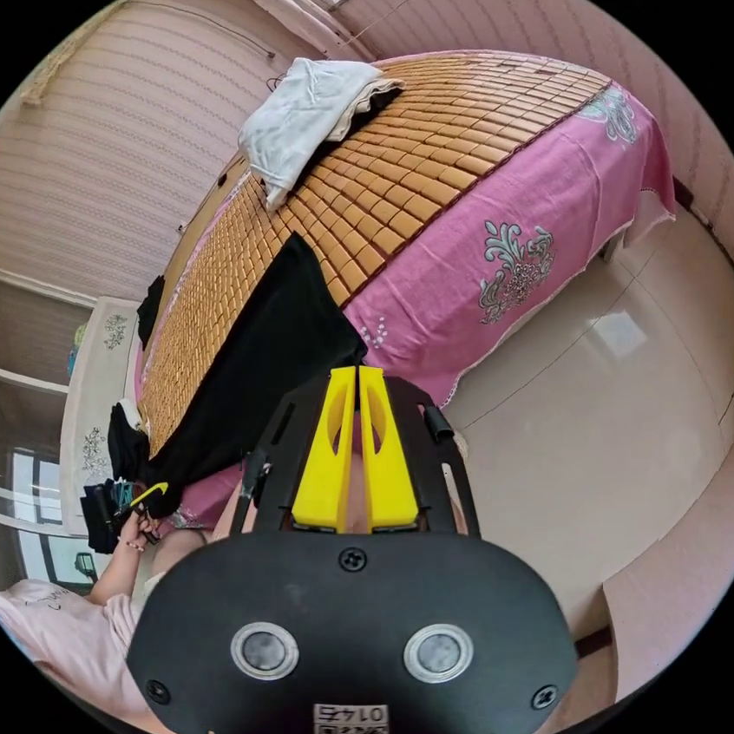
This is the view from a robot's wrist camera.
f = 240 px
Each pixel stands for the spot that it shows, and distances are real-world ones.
### Please estimate how far pixel (329, 551) lies from pixel (317, 177).
495 mm

### Report the depth value at pixel (317, 177).
352 mm

### How far does pixel (324, 154) lie from the point of view of this shot?
366 mm

### How far from pixel (143, 377) is pixel (252, 288)?
1480 mm

### Now find how far pixel (531, 365) is from pixel (324, 154).
698 mm

### Tell me how far into the scene pixel (207, 215) sits, measured from the camera.
945 mm

